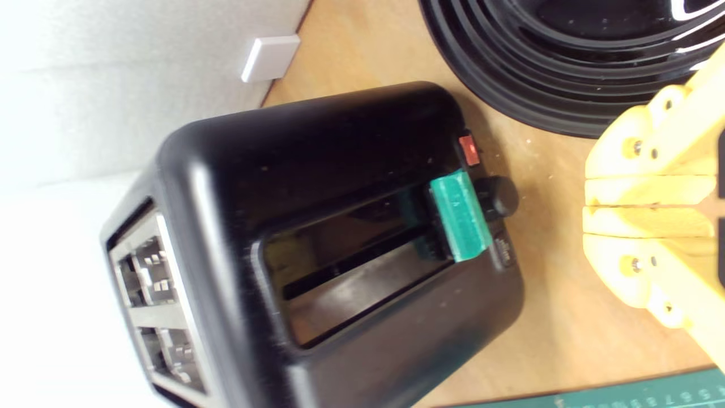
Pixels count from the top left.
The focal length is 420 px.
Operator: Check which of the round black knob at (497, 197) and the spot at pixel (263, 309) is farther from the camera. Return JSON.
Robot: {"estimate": "round black knob at (497, 197)"}
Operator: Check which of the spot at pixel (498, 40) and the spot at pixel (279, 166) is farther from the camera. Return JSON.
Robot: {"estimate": "spot at pixel (498, 40)"}
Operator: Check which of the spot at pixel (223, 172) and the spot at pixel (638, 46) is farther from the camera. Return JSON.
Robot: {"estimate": "spot at pixel (638, 46)"}
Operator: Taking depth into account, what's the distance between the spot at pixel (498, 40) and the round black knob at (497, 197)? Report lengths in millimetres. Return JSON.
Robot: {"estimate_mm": 124}
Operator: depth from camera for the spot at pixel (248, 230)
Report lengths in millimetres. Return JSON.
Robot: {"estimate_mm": 239}
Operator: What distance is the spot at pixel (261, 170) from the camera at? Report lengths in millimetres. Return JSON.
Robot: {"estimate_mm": 249}
